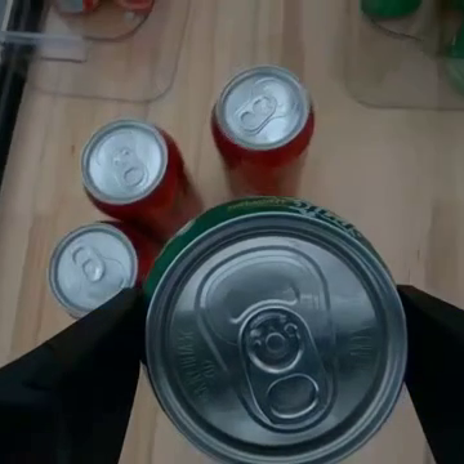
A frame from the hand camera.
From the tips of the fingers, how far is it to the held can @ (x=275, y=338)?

~24mm

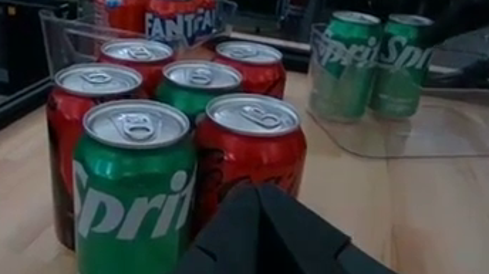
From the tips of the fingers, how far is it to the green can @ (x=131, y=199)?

~125mm

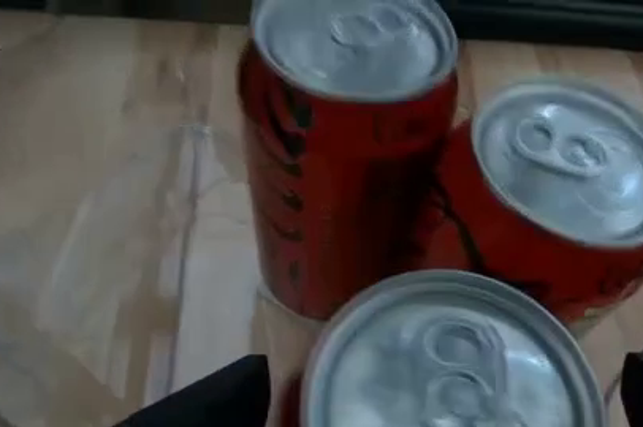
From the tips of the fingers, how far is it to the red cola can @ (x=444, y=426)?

~19mm

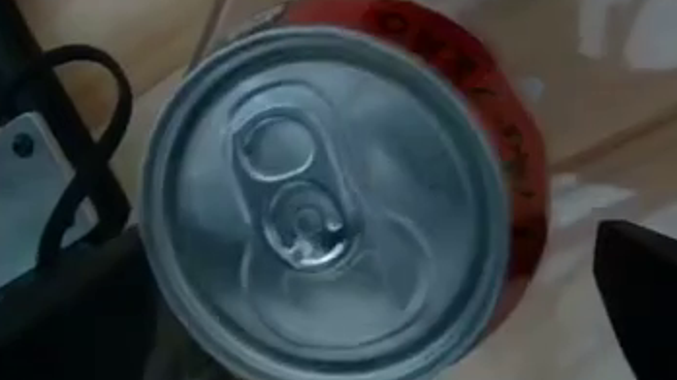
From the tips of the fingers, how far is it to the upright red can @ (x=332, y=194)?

~26mm

